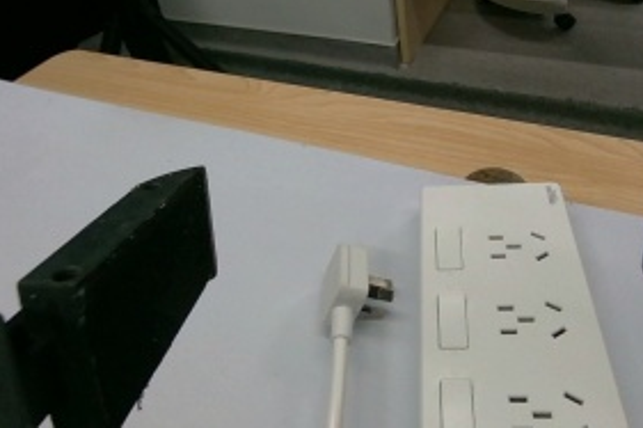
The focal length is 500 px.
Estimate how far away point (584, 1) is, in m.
1.849
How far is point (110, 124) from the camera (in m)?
0.439
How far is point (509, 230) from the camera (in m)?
0.280
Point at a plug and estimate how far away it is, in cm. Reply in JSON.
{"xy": [353, 282], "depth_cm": 25.1}
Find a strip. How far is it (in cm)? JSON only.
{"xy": [509, 337], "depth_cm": 23.3}
